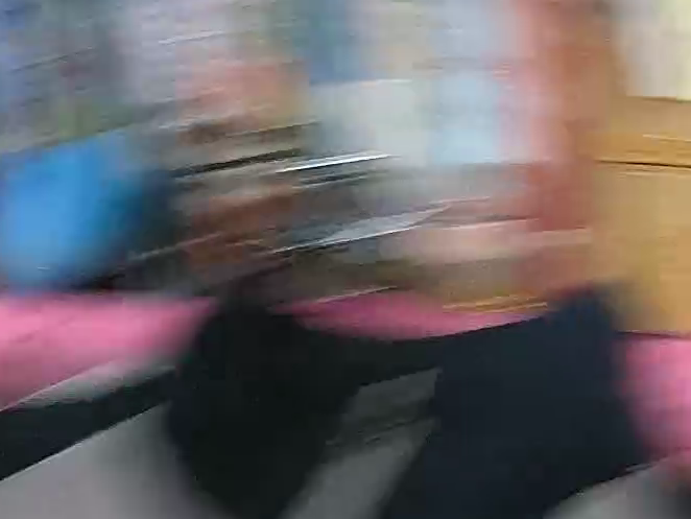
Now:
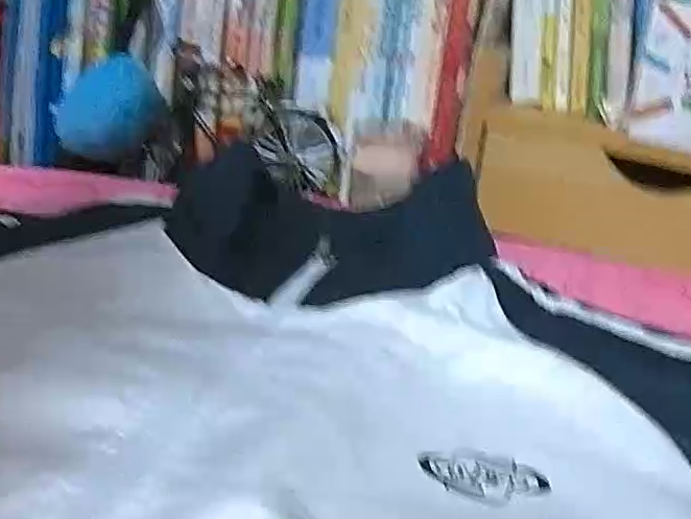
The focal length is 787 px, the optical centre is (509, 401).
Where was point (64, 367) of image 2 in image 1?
out of view
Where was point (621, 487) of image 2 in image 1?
out of view
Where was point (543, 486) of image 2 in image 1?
out of view
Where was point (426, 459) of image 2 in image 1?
out of view
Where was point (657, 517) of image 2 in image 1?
out of view
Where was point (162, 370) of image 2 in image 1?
out of view
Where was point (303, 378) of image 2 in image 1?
out of view
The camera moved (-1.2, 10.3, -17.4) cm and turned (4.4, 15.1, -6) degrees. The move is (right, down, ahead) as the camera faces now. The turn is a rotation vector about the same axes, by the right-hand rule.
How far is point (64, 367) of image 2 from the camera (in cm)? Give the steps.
In image 1: out of view, so can't triangulate
Depth ≈ 26.4 cm
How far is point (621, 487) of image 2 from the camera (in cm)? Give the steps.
In image 1: out of view, so can't triangulate
Depth ≈ 26.7 cm
